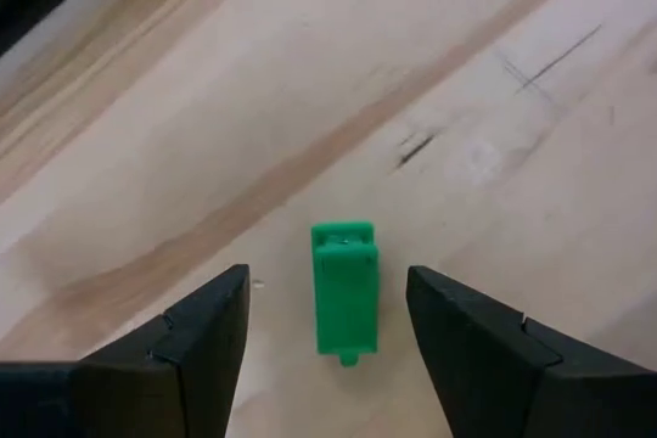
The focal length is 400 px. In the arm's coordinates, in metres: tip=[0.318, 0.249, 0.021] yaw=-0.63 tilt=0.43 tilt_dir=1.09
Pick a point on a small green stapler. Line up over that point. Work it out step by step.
Small green stapler: pixel (344, 288)
Where the gripper would land: (330, 291)
Offset right in the picture ≈ 0.004 m
Offset up in the picture ≈ 0.001 m
Picture right, in the arm's axes = (cos(yaw), sin(yaw)) = (cos(-0.63), sin(-0.63)) = (0.808, -0.589)
Picture up, in the arm's axes = (-sin(yaw), cos(yaw)) = (0.589, 0.808)
Move = offset right × picture right + offset up × picture up = 0.004 × (0.808, -0.589) + 0.001 × (0.589, 0.808) = (0.004, -0.002) m
Target = tip + move = (0.318, 0.249) + (0.004, -0.002) = (0.322, 0.247) m
Length of the move = √(0.004² + (-0.002)²) = 0.004 m
Lined up before moving (within 0.02 m)? 0.004 < 0.02, so yes
